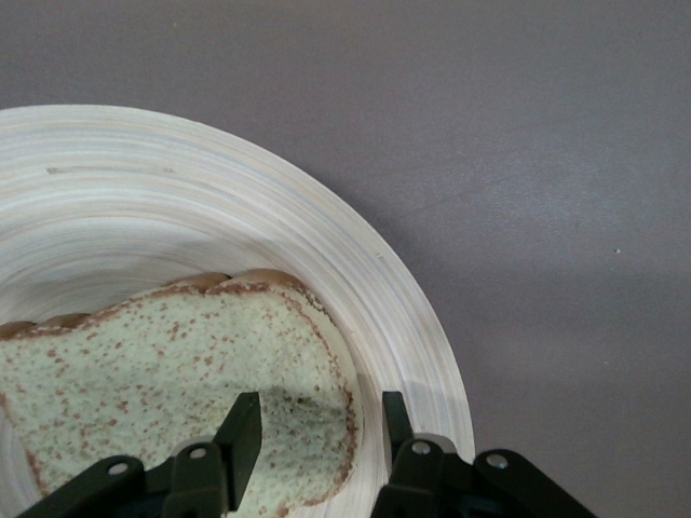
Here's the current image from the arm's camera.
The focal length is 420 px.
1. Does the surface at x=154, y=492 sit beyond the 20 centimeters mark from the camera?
no
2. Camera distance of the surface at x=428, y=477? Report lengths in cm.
10.1 centimeters
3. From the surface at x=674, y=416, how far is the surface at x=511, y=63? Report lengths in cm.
19.7 centimeters
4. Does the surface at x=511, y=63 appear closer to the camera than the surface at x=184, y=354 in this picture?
no
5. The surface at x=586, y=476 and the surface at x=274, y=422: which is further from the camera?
the surface at x=586, y=476
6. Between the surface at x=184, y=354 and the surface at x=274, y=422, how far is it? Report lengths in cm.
4.5 centimeters
